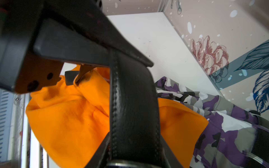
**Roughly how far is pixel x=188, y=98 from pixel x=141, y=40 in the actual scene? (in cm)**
The distance separating pixel x=188, y=98 and pixel x=141, y=40 is roughly 37 centimetres.

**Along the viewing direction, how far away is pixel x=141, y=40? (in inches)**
In camera coordinates, pixel x=141, y=40 has a depth of 21 inches.

